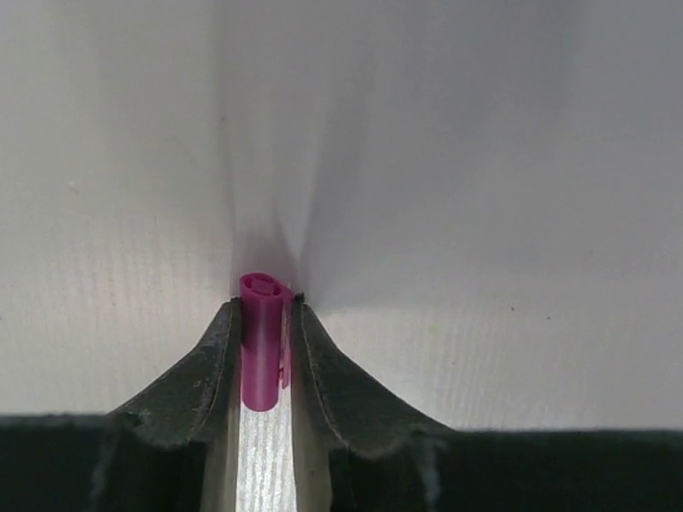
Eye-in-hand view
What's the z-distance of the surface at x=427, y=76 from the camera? Approximately 12.7 cm.
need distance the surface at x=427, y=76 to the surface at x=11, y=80 Approximately 10.1 cm.
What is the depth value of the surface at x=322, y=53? Approximately 12.4 cm.
